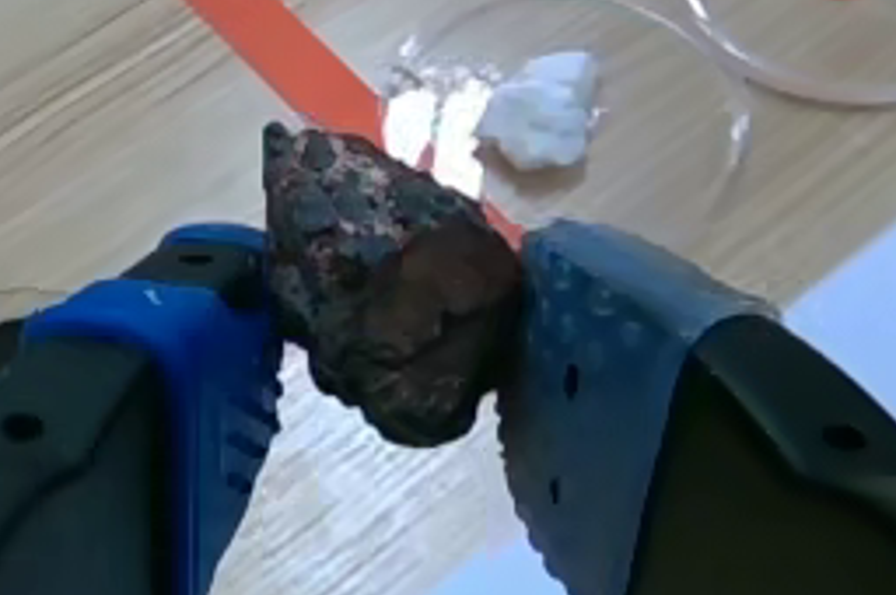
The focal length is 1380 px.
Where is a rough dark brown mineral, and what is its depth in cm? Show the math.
Location: (390, 271)
Opposite edges: (266, 225), (505, 363)
Span in pixels = sqrt((505 - 266)^2 + (363 - 225)^2) = 276 px
Real span ≈ 2.9 cm
Depth = focal length * real span / span in pixels = 1380 * 2.9 / 276 = 14.5 cm
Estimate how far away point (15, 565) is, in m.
0.090
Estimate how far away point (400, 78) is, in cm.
37.5
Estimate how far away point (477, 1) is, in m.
0.387
